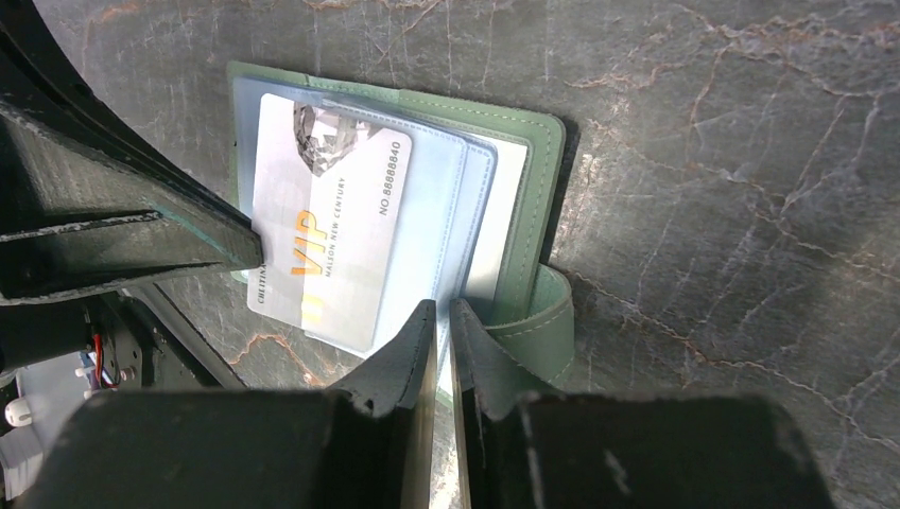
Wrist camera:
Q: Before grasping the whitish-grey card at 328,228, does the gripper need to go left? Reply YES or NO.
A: YES
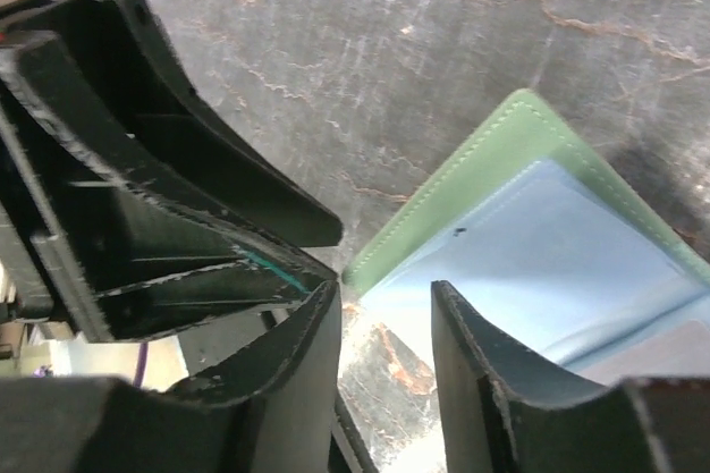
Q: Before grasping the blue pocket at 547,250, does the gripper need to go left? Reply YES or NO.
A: NO
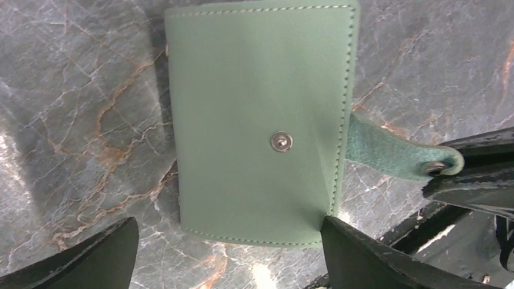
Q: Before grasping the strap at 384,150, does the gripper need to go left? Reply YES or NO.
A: NO
